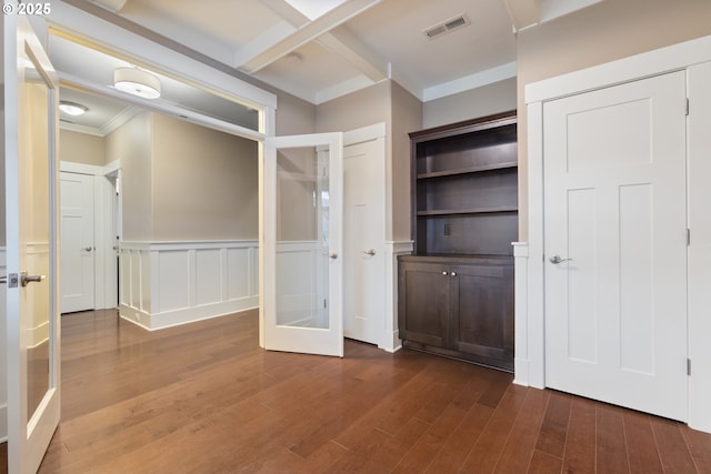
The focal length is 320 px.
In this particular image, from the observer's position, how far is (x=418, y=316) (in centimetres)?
311

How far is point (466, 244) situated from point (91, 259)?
551 centimetres

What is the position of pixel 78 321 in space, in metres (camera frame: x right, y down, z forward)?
(-3.69, 1.12, 4.32)

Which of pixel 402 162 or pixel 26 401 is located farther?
pixel 402 162

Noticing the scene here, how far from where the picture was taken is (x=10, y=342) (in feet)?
4.20

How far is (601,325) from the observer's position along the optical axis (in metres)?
2.14

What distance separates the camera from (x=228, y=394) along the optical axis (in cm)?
230

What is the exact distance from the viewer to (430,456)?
1.63 metres

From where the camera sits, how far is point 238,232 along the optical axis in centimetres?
494

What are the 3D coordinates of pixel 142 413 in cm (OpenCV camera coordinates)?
(-135, 112, 205)

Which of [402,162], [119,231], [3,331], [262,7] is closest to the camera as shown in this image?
[3,331]

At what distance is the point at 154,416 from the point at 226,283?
9.06ft

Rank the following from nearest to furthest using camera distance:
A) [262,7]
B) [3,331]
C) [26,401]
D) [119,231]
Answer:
[26,401] < [3,331] < [262,7] < [119,231]

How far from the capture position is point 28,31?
146 cm

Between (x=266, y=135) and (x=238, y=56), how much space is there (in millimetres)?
717

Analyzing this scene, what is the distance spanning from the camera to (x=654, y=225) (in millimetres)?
1971

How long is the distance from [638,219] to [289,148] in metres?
2.80

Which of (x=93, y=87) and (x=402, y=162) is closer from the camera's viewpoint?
(x=93, y=87)

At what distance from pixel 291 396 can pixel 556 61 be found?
9.87 ft

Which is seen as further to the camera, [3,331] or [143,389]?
[143,389]

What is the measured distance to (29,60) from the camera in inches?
59.1

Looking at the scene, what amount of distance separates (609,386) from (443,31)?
285cm

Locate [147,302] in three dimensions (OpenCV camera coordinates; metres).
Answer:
(-2.56, 0.80, 3.98)
